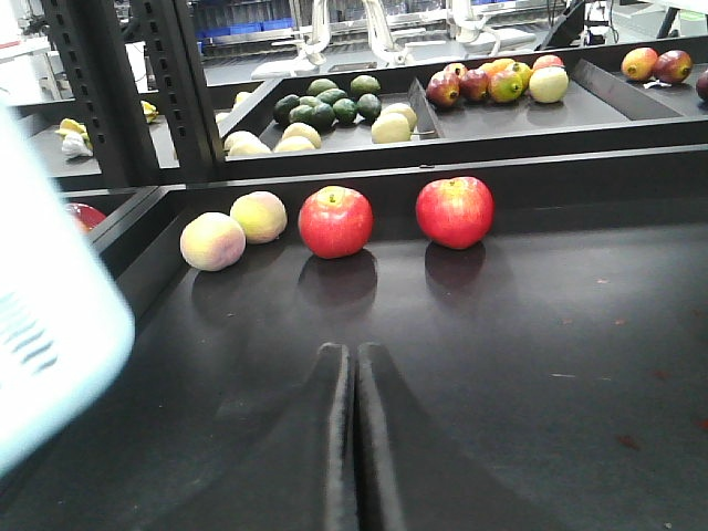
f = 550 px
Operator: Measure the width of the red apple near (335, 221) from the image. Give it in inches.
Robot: About 4in
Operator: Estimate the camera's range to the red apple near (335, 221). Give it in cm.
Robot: About 68cm
